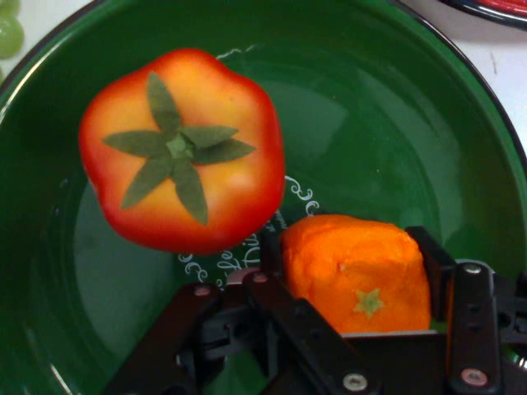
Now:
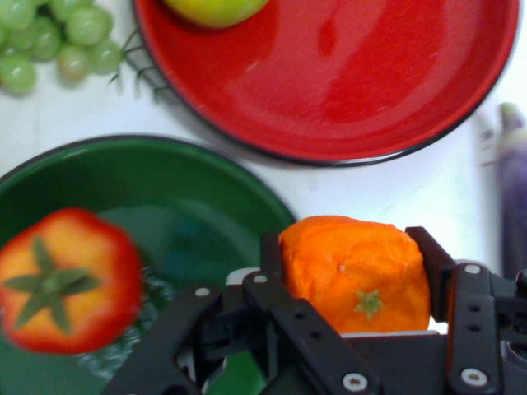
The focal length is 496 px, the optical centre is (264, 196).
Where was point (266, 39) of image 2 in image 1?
out of view
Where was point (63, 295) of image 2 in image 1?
[196, 162]
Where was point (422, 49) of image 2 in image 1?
out of view
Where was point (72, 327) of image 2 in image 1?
[205, 210]
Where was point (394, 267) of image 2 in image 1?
moved
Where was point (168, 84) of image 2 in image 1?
out of view
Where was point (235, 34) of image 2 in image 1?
out of view
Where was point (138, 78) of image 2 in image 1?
out of view
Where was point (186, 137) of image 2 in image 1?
out of view
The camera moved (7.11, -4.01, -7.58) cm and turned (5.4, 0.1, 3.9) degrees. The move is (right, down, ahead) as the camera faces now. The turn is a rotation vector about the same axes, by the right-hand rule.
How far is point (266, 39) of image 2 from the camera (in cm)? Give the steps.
Same point in image 1: out of view, so can't triangulate
Estimated depth ≈ 32.3 cm
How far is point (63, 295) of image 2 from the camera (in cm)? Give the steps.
Same point in image 1: (196, 162)
Lens distortion: small
Without the rotation = (196, 162) rotated by (-5.4, -0.1, -3.9) degrees = (195, 213)
Parallax in x = 195 - 63 = 132 px
Pixels from centre = 195 - 264 = -69 px
Depth = (focal length · move right - pixels from centre · move ahead) / parallax = (496 · 7.11 - (-69) · (-7.58)) / 132 = (3526.56 - 523.02) / 132 = 3003.54 / 132 = 22.8 cm
